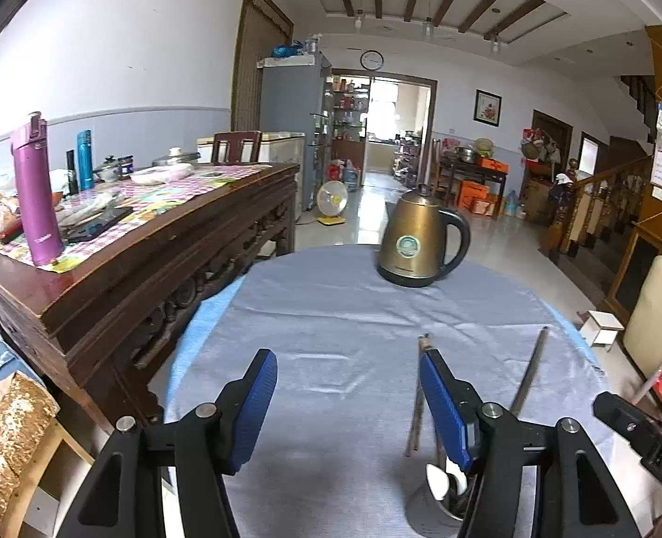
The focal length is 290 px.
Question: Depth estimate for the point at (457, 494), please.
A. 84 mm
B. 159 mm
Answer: B

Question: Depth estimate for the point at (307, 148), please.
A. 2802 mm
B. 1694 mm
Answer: A

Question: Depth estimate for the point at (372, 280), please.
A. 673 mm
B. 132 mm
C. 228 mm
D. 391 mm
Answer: A

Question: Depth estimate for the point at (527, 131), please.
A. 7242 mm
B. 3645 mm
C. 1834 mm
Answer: B

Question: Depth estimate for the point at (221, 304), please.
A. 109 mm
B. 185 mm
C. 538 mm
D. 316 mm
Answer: C

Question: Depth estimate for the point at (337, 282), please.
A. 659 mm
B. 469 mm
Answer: A

